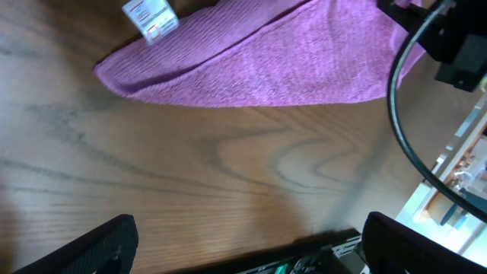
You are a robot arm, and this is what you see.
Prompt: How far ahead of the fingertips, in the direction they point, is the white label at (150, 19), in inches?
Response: About 2.8 in.

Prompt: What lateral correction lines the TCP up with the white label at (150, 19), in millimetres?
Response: 49 mm left.

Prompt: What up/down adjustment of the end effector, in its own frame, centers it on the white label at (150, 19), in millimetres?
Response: 71 mm up.

